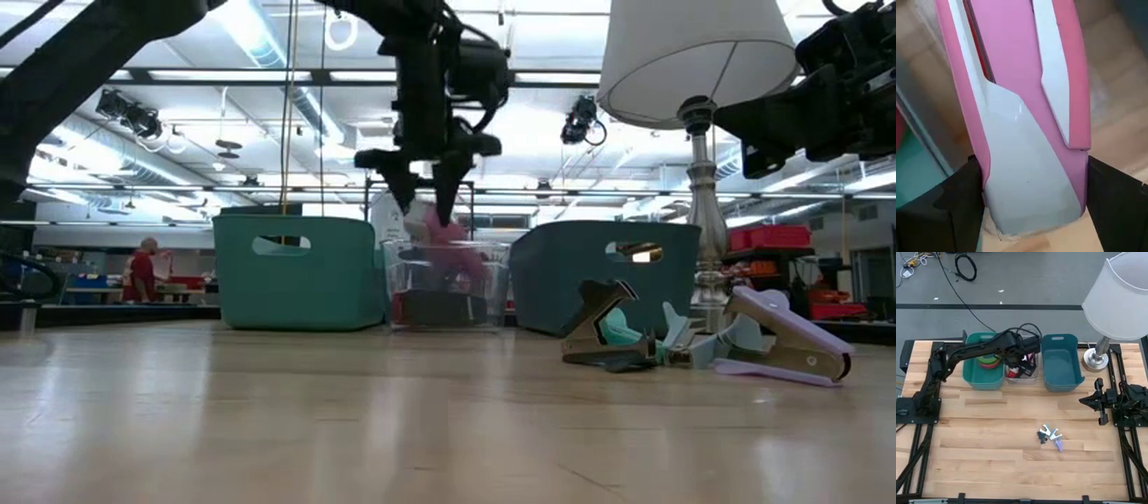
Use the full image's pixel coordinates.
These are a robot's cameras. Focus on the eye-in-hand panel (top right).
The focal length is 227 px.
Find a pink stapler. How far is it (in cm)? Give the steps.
Position in the image: (1020, 120)
Endpoints: (965, 121), (1088, 90)
Size in the image = √((1088 - 965)² + (121 - 90)²) = 127 px
Real size ≈ 4.6 cm
Distance = focal length · real size / size in the image = 227 · 4.6 / 127 = 8.2 cm
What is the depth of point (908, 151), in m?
0.239
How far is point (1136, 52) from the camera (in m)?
0.221
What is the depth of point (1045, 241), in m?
0.251
